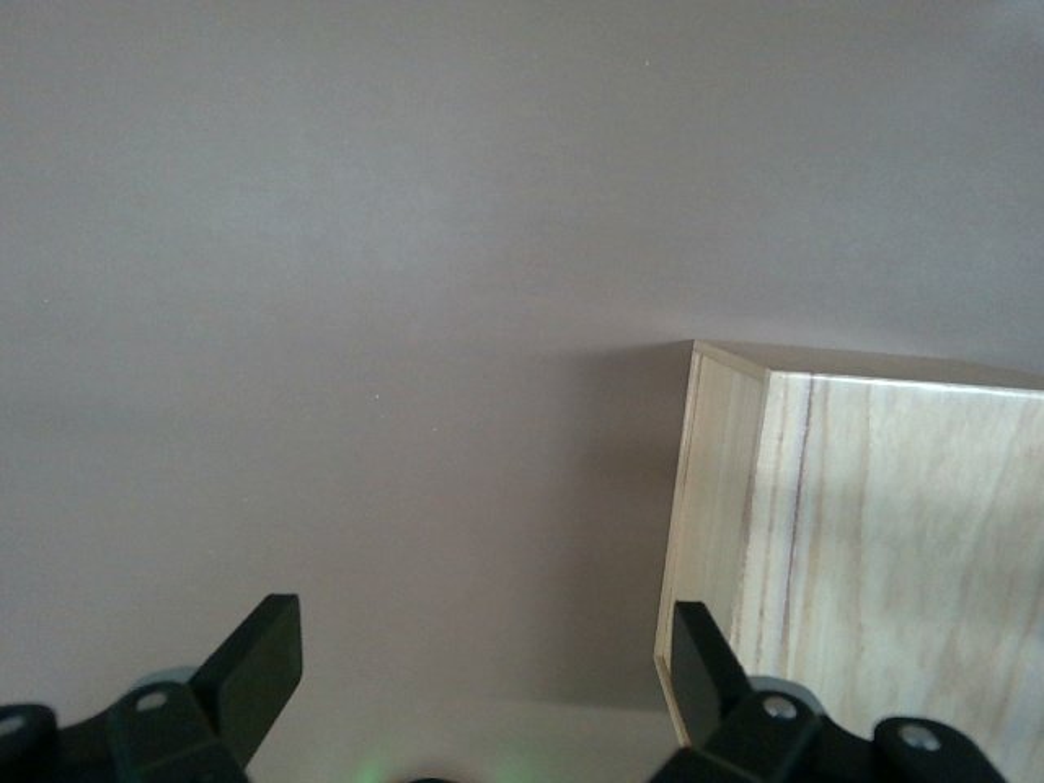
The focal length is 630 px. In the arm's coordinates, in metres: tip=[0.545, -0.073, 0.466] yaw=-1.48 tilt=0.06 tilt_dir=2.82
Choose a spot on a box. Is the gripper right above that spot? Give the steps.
Box: at (849, 539)
Going straight down, the gripper lands at: (528, 393)
Error right in the picture ≈ 0.224 m
Error up in the picture ≈ -0.076 m
Picture right, in the arm's axes = (cos(yaw), sin(yaw)) = (cos(-1.48), sin(-1.48)) = (0.091, -0.996)
Picture up, in the arm's axes = (-sin(yaw), cos(yaw)) = (0.996, 0.091)
Move = error right * picture right + error up * picture up = 0.224 * (0.091, -0.996) + (-0.076) * (0.996, 0.091) = (-0.055, -0.230) m
Goal = tip + move = (0.545, -0.073) + (-0.055, -0.230) = (0.490, -0.303) m
Distance to move = sqrt((-0.055)^2 + (-0.230)^2) = 0.236 m
Lined up (within 0.02 m)? 0.236 >= 0.02, so no
